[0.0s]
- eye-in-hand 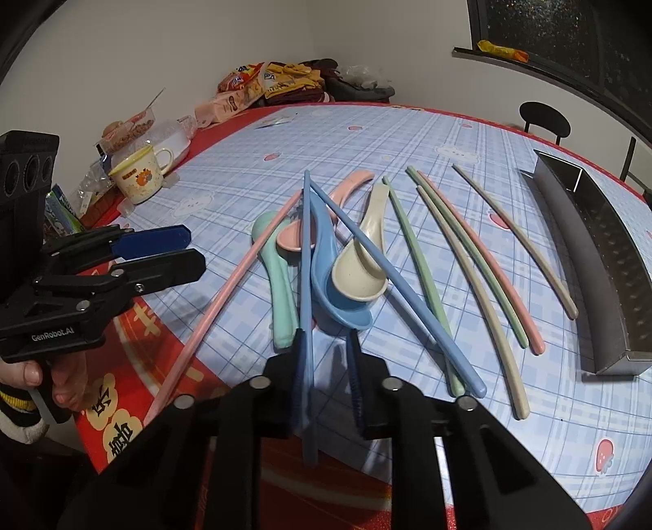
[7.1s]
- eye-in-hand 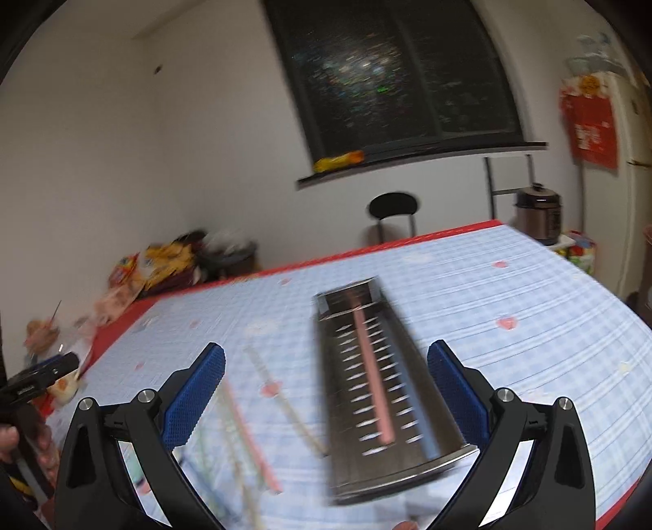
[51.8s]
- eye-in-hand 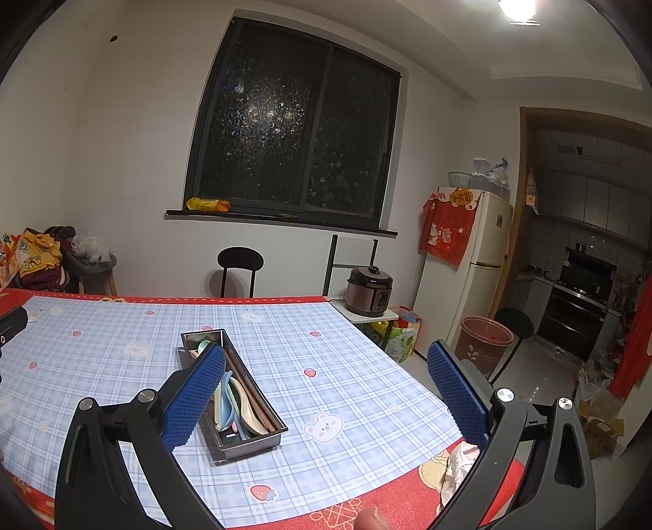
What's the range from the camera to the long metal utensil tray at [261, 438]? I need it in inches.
10.2 in
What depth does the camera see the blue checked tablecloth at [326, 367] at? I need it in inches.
19.4 in
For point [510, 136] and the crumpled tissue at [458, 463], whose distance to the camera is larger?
point [510, 136]
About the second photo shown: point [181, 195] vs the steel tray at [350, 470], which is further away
point [181, 195]
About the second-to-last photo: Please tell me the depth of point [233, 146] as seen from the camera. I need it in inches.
47.4 in
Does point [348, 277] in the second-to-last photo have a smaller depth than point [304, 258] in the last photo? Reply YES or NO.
YES
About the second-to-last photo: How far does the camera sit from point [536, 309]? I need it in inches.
9.3 in
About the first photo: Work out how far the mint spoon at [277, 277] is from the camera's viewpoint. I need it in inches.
7.0 in
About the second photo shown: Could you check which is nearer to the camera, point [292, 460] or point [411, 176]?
point [292, 460]
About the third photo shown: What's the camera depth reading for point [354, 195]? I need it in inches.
70.4 in
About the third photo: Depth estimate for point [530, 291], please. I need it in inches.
95.0 in
